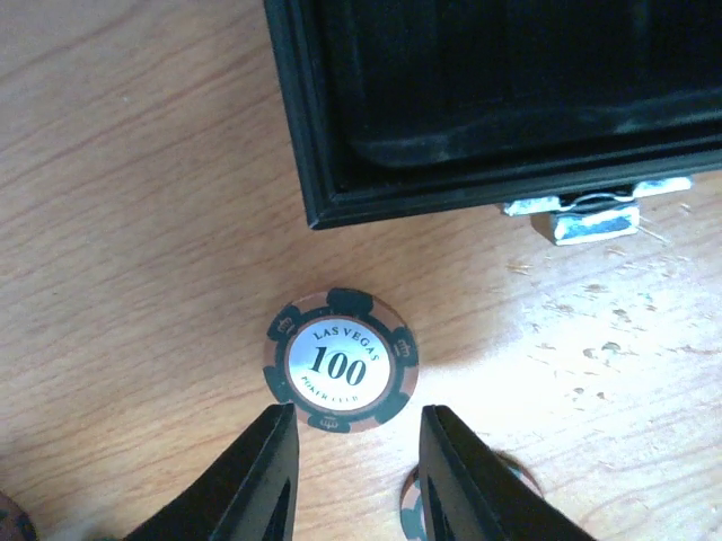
> Distance between the black case at 539,132 and the chip at 342,355 please
(in centimetres)
7.0 cm
> How wide is the chip at 342,355 from the gripper's point of view, in centimetres?
3.9 cm
